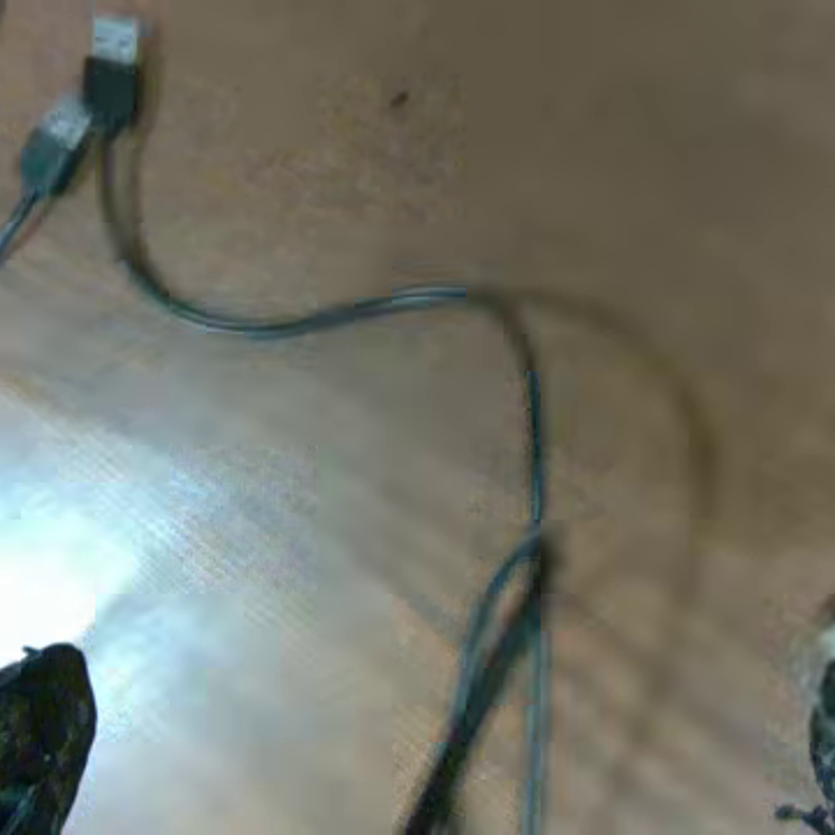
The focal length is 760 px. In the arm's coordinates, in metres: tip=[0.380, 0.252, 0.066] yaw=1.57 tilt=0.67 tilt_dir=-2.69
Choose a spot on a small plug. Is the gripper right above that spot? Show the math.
Small plug: at (56, 142)
Going straight down, the gripper lands at: (570, 629)
Gap right in the picture ≈ -0.153 m
Gap up in the picture ≈ 0.137 m
Picture right, in the arm's axes = (cos(yaw), sin(yaw)) = (cos(1.57), sin(1.57)) = (0.001, 1.000)
Picture up, in the arm's axes = (-sin(yaw), cos(yaw)) = (-1.000, 0.001)
Move = gap right × picture right + gap up × picture up = -0.153 × (0.001, 1.000) + 0.137 × (-1.000, 0.001) = (-0.137, -0.153) m
Goal = tip + move = (0.380, 0.252) + (-0.137, -0.153) = (0.243, 0.099) m
Distance to move = √((-0.137)² + (-0.153)²) = 0.205 m
Lined up (within 0.02 m)? 0.205 ≥ 0.02, so no
